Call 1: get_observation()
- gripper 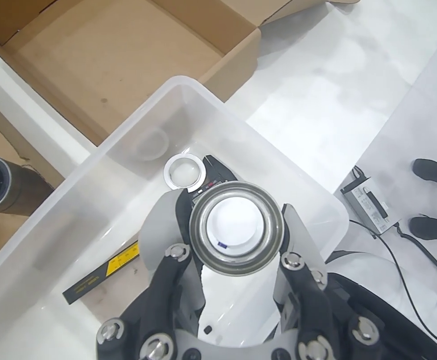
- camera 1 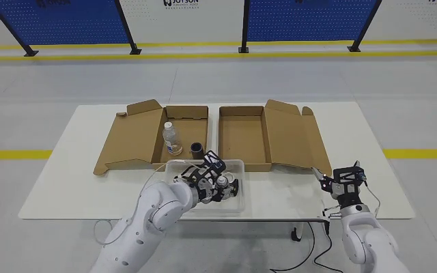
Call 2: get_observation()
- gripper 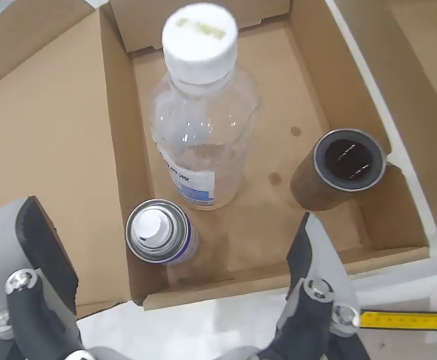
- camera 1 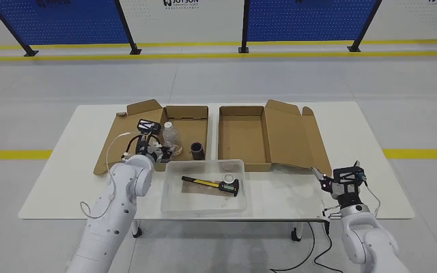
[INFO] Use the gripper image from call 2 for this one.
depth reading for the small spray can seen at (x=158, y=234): 150 millimeters
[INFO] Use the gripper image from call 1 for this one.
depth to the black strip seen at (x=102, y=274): 234 millimeters
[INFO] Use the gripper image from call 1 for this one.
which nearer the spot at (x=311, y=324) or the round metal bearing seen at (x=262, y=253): the spot at (x=311, y=324)
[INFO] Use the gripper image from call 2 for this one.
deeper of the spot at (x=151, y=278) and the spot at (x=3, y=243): the spot at (x=151, y=278)
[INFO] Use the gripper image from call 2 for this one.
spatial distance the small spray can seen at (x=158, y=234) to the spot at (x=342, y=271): 96 millimeters
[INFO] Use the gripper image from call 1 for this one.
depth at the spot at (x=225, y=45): 305 millimeters
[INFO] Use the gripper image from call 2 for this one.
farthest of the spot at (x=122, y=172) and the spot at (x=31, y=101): the spot at (x=31, y=101)
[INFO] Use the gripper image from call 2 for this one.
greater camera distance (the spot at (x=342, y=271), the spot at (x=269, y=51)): the spot at (x=269, y=51)
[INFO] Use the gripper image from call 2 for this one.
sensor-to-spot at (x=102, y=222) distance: 199 millimeters
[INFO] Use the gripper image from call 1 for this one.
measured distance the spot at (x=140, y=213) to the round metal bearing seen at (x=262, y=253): 198 millimeters
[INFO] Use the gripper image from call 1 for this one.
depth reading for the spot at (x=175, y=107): 215 millimeters
